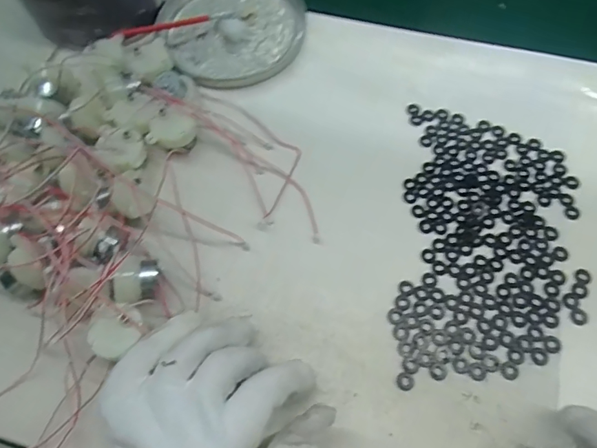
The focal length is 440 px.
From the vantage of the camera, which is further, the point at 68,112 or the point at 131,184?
the point at 68,112

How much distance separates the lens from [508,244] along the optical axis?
0.300 metres

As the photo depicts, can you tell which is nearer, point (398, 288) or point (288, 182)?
point (398, 288)

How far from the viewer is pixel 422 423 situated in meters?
0.259

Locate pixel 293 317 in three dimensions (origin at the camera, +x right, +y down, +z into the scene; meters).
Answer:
(-0.003, 0.061, 0.291)

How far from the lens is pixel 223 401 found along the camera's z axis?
0.754 ft

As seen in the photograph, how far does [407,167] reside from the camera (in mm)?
329

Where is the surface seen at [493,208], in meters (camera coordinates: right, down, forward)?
(0.140, -0.011, 0.310)

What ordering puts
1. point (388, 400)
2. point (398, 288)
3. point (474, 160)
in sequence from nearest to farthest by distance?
point (388, 400)
point (398, 288)
point (474, 160)

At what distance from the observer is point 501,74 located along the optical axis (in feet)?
1.166

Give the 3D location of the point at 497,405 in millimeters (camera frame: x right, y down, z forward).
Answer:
(119, 108, 260)

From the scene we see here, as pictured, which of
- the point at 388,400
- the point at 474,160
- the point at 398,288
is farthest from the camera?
the point at 474,160

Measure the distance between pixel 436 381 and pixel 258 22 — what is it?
33.1 centimetres

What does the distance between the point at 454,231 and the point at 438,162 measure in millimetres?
57

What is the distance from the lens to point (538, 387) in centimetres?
26.1

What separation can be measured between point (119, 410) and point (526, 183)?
300 mm

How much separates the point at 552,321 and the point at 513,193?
9.3 centimetres

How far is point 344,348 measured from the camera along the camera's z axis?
28.0 centimetres

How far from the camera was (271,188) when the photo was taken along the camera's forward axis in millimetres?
327

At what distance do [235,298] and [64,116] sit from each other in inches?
7.47

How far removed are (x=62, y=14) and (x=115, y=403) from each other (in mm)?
303

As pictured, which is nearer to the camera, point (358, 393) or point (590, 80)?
point (358, 393)

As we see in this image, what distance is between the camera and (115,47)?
36.7 centimetres
